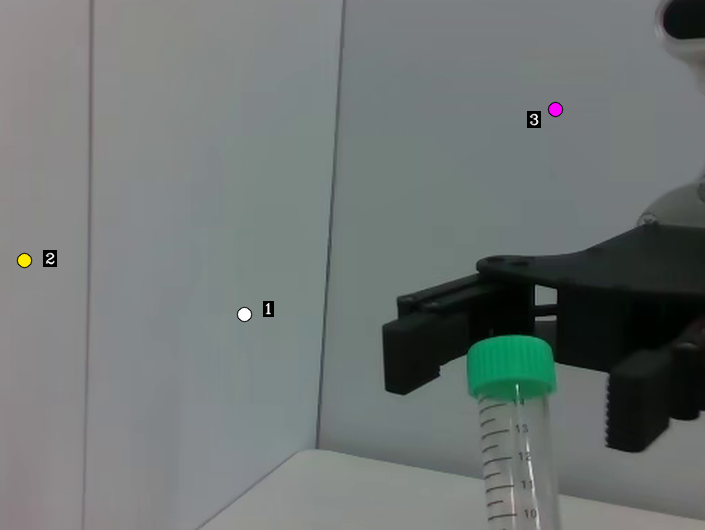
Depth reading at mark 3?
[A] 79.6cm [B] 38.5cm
A
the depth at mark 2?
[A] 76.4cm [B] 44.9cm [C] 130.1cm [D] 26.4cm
B
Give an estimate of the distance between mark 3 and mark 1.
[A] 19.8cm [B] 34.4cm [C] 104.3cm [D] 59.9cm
B
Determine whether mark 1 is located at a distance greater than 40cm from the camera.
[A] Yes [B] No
A
